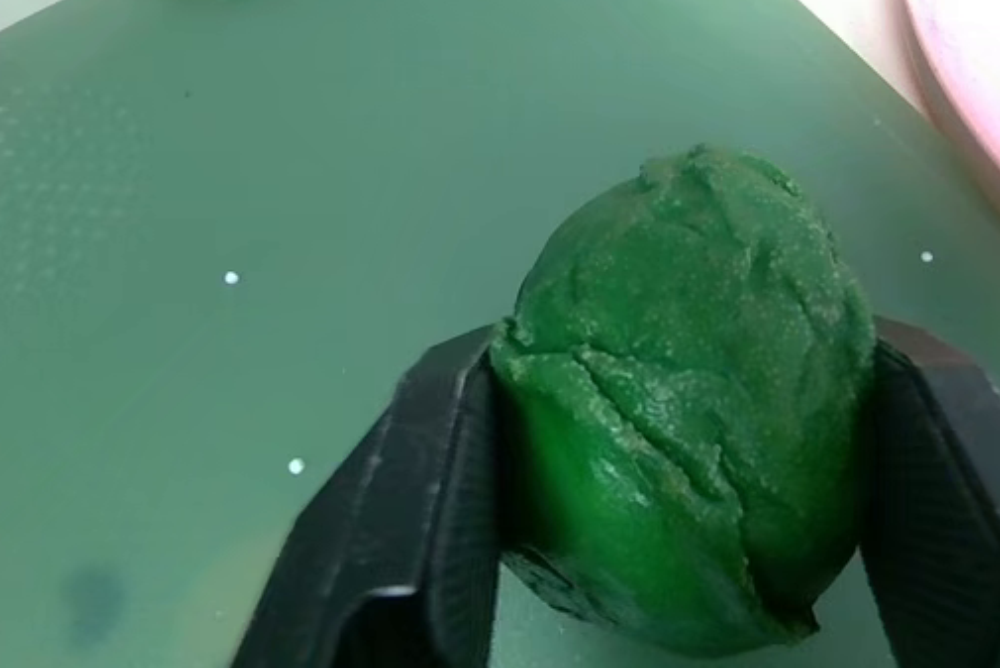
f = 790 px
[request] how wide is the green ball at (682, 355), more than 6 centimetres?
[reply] No
